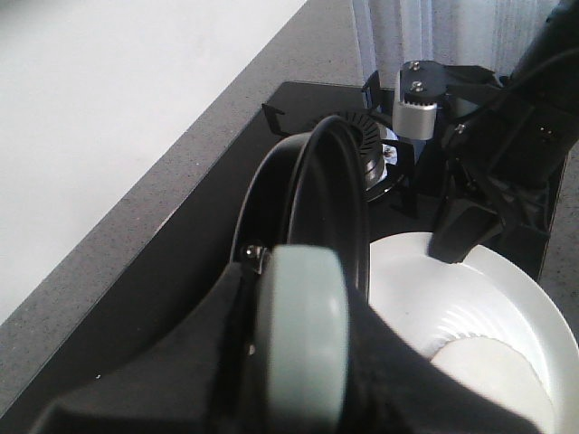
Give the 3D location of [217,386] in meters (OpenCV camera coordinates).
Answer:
(-0.011, 0.028, 0.067)

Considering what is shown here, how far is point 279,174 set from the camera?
161 mm

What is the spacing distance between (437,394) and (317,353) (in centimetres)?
2.2

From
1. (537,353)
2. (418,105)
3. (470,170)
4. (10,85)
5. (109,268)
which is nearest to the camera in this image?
(418,105)

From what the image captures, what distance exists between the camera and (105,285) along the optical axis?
1.733 feet

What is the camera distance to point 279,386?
0.079 meters

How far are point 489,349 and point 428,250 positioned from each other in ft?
0.275

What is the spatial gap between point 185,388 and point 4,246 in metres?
0.518

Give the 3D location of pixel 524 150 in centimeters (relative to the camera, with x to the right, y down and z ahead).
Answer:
(14.5, -2.9, 27.7)

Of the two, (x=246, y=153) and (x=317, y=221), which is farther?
(x=246, y=153)

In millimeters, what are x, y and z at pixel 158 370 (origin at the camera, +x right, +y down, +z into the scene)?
(-20, 27, 69)

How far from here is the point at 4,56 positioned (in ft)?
1.461

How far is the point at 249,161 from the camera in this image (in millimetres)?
623

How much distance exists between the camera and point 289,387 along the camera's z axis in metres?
0.079

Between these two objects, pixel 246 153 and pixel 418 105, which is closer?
pixel 418 105

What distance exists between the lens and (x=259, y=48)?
810 mm

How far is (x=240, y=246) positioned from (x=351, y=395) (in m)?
0.081

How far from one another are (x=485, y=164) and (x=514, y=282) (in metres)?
0.113

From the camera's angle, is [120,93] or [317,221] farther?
[120,93]

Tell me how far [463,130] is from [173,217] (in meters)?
0.396

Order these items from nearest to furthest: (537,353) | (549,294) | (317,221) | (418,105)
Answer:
(317,221) → (418,105) → (537,353) → (549,294)

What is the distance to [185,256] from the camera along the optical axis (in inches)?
20.69

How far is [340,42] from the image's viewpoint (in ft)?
2.644
